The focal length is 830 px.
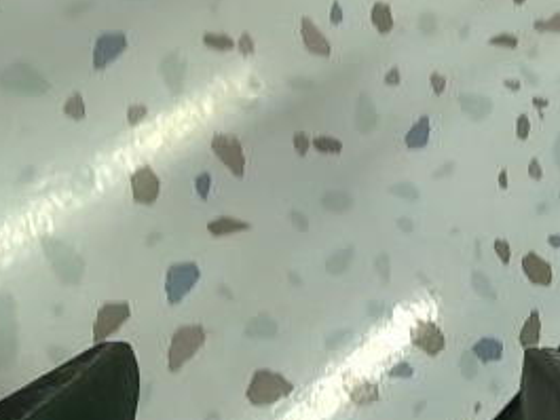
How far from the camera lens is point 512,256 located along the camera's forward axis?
0.39 metres

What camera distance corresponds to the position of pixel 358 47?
15.53 inches

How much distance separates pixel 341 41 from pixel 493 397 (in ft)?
0.60

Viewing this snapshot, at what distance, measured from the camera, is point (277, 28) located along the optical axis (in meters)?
0.38

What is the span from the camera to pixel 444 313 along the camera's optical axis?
373 millimetres

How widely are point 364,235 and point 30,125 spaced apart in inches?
5.79

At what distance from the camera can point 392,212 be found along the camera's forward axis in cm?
37.8

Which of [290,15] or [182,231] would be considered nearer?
[182,231]

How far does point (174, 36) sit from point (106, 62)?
0.105ft

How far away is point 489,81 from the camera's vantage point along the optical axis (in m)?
0.41

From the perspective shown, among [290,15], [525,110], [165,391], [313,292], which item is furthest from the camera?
[525,110]

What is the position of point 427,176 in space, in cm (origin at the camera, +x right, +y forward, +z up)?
(7.1, 38.9, 1.6)

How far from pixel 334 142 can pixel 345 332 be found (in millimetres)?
87

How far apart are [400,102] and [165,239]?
0.13 m

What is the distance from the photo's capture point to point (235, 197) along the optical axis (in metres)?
0.36

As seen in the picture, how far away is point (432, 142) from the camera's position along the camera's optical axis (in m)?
0.39

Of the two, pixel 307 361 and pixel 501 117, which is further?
pixel 501 117

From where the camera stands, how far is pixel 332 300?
359 mm

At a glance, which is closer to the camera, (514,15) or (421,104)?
(421,104)

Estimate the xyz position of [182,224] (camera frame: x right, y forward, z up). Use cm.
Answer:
(-3.9, 34.8, -0.6)

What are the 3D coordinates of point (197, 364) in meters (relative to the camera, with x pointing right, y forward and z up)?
(-0.032, 0.335, -0.062)

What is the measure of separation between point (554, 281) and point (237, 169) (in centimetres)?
16.6

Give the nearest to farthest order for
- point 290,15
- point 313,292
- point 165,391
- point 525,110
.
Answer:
point 165,391 → point 313,292 → point 290,15 → point 525,110
